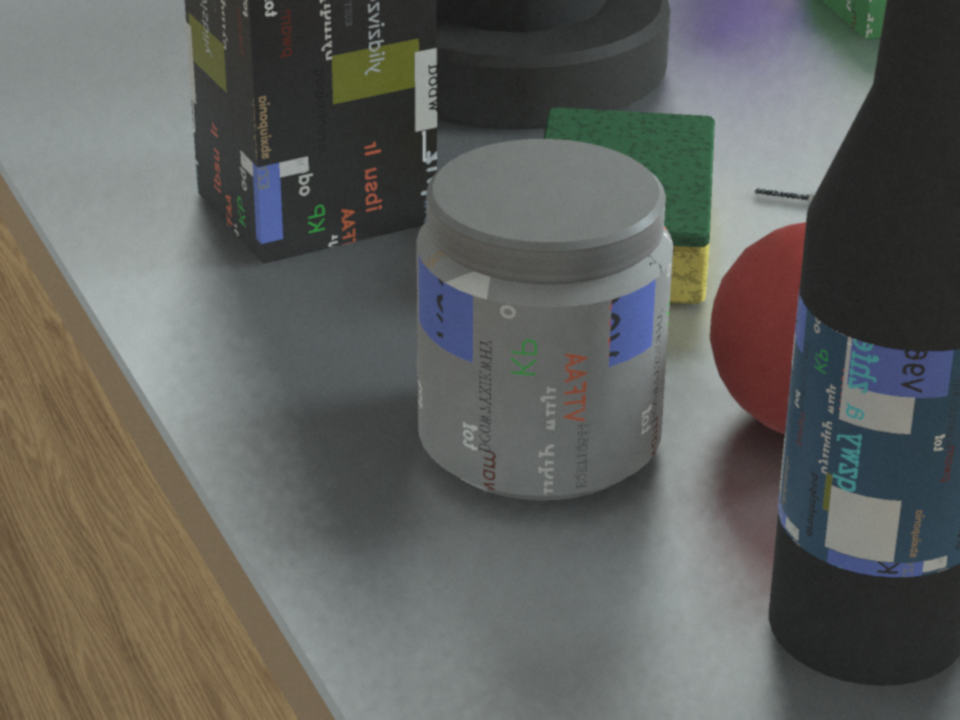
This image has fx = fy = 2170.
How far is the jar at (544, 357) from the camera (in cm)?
72.3
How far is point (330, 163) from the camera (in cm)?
84.8
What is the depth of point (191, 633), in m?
1.627
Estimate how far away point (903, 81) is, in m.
0.559
